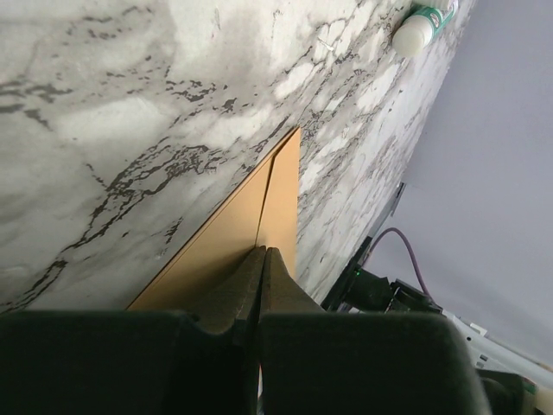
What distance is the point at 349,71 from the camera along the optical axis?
0.155 metres

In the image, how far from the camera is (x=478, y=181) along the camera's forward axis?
667mm

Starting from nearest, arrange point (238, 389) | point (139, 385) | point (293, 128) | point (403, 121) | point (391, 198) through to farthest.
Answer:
1. point (139, 385)
2. point (238, 389)
3. point (293, 128)
4. point (403, 121)
5. point (391, 198)

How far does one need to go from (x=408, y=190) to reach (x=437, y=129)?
152mm

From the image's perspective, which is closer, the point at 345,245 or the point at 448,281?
the point at 345,245

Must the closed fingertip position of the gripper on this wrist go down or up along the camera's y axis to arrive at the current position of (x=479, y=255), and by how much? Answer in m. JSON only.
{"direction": "down", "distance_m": 0.077}

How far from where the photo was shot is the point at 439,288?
32.68 inches

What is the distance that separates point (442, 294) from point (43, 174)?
3.022ft

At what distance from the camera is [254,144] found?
0.109 m

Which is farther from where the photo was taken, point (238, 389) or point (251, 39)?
point (251, 39)

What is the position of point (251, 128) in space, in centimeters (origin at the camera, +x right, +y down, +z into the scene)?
(-0.8, -2.5, 10.3)

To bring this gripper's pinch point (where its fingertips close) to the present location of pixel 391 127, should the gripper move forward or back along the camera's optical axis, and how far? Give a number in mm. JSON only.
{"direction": "forward", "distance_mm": 176}

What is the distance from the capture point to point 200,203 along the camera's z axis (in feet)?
0.315

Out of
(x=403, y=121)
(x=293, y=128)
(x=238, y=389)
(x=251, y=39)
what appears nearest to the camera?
(x=238, y=389)

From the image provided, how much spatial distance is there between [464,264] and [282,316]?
33.58 inches

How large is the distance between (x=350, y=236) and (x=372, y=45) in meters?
0.267

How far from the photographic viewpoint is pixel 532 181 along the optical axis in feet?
2.031

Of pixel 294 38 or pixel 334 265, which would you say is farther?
pixel 334 265

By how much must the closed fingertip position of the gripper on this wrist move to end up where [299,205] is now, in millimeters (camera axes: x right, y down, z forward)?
(17, -22, 28)

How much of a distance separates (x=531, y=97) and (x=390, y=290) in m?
0.400

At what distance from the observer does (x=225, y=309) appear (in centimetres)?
8.1

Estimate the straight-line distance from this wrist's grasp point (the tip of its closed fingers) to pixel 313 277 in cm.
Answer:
16.9

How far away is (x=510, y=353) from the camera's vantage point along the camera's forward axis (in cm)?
44.7

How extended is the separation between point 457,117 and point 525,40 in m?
0.147

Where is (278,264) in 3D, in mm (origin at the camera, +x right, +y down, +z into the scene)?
(0, 19, 120)

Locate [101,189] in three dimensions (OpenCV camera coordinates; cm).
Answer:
(-3.4, -0.4, 6.5)

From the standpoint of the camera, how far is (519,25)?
0.520 meters
